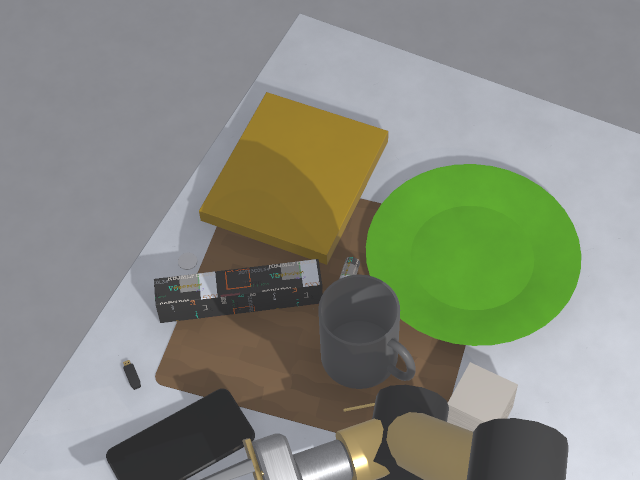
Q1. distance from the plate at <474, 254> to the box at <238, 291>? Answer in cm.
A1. 30

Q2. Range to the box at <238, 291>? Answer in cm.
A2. 156

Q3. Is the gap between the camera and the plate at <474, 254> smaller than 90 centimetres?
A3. no

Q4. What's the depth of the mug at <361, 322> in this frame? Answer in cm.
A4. 158

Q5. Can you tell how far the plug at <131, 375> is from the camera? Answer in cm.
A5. 154

